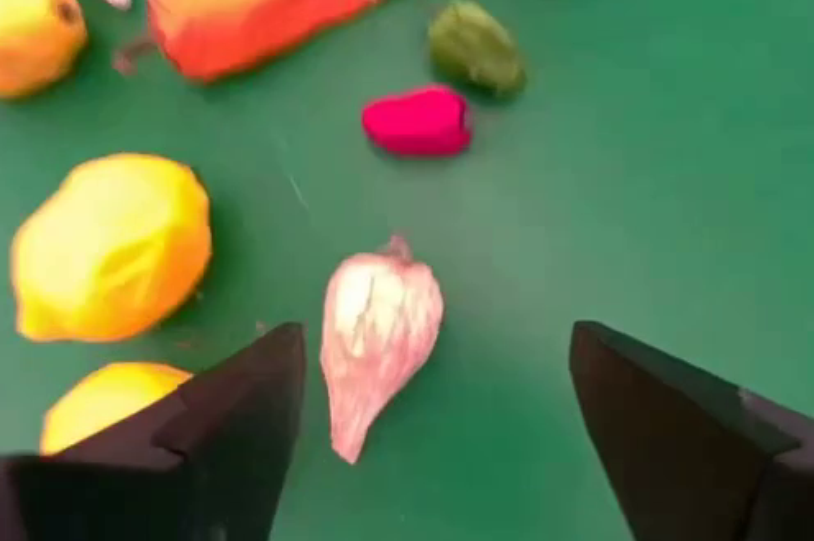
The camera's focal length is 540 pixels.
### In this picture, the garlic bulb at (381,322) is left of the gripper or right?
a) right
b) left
b) left

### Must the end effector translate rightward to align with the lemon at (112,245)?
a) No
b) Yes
a) No

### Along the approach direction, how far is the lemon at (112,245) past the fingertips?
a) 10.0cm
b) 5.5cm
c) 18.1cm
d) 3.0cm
b) 5.5cm

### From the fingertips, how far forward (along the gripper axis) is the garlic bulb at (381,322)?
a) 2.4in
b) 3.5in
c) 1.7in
c) 1.7in

